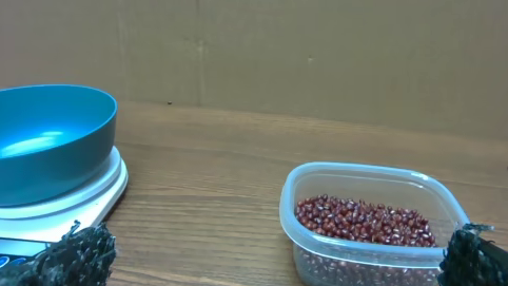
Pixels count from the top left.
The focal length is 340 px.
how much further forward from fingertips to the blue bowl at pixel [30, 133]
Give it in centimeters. 28.1 cm
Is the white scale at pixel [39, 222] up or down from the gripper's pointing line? Down
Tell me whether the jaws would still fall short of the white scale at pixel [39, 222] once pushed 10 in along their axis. No
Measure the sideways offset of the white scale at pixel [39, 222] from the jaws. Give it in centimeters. 22.5 cm left
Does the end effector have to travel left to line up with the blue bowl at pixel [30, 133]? Yes
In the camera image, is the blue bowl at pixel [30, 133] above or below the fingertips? Above
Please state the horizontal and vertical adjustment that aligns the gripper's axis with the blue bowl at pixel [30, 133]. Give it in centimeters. 29.7 cm left, then 10.8 cm down
